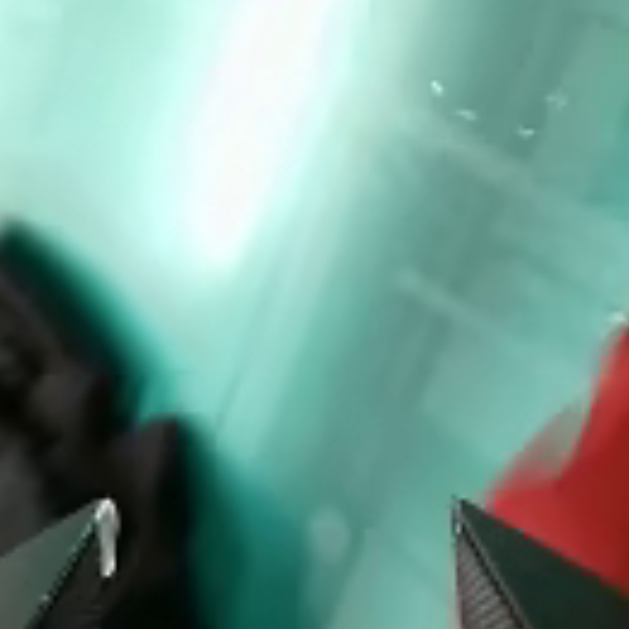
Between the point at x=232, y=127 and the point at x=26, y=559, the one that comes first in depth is the point at x=26, y=559.
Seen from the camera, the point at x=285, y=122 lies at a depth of 332 millimetres.
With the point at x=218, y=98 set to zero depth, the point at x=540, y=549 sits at -210 millimetres.
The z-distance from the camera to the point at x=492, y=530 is 150 millimetres.
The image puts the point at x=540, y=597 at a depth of 128 millimetres.
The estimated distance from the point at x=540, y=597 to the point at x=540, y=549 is 16 millimetres.
